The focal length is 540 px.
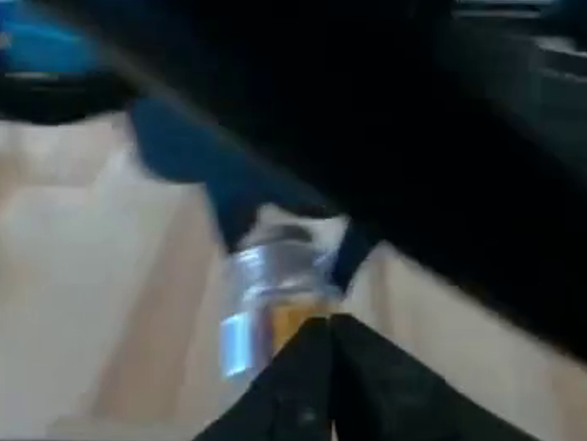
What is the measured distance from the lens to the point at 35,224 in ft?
0.981

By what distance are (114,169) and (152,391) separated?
7.31 inches

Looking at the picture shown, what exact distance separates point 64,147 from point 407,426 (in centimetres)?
36.6

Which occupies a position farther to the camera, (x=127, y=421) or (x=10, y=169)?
(x=10, y=169)

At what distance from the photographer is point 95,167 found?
351 millimetres

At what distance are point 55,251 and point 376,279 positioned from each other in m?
0.167

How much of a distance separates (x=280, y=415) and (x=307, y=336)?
2.8 centimetres

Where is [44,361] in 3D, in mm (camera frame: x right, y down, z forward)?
(-104, 59, 219)

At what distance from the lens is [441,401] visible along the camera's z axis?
0.221 ft

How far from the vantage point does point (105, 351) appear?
0.225 m

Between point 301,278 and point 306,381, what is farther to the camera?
point 301,278

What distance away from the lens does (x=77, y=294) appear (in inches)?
9.96

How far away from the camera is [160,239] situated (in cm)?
28.9

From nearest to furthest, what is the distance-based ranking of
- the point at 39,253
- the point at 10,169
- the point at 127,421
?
the point at 127,421 → the point at 39,253 → the point at 10,169

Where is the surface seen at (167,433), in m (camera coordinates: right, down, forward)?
(-0.046, 0.078, 0.193)

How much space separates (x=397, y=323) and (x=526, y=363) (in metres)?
0.055

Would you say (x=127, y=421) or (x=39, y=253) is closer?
(x=127, y=421)

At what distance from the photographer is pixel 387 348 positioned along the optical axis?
0.279 ft

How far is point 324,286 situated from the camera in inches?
7.14

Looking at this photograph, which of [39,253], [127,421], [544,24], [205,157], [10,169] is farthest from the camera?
[544,24]

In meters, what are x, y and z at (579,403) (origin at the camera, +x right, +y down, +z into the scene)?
(0.110, 0.071, 0.208)

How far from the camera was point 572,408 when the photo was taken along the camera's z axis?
0.206 metres

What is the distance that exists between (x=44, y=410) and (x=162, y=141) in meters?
0.118
